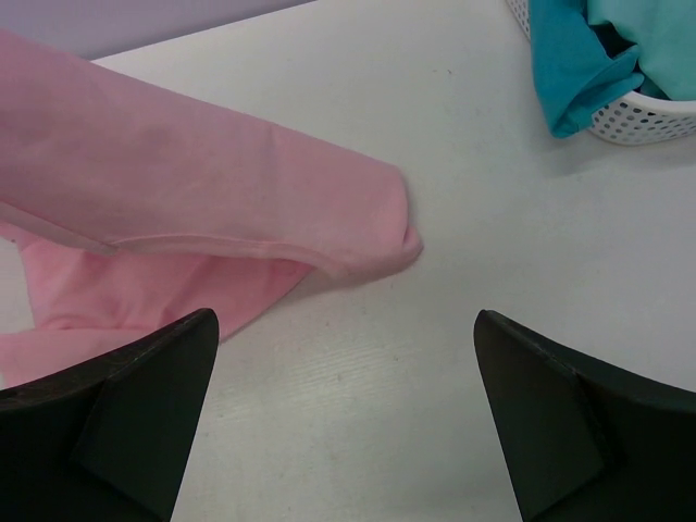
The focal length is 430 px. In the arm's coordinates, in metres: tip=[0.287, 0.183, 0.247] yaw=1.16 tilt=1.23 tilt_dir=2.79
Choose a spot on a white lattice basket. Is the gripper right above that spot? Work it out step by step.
White lattice basket: at (638, 119)
Going straight down, the gripper lands at: (385, 377)
Error right in the image ≈ 0.236 m
Error up in the image ≈ 0.216 m
Image right, in the arm's axes = (cos(yaw), sin(yaw)) = (cos(1.16), sin(1.16)) = (0.399, 0.917)
Image up, in the arm's axes = (-sin(yaw), cos(yaw)) = (-0.917, 0.399)
Move = error right × image right + error up × image up = 0.236 × (0.399, 0.917) + 0.216 × (-0.917, 0.399) = (-0.104, 0.303) m
New position = tip + move = (0.287, 0.183) + (-0.104, 0.303) = (0.183, 0.486) m
Distance to move = √((-0.104)² + 0.303²) = 0.320 m
Lined up (within 0.02 m)? 0.320 ≥ 0.02, so no
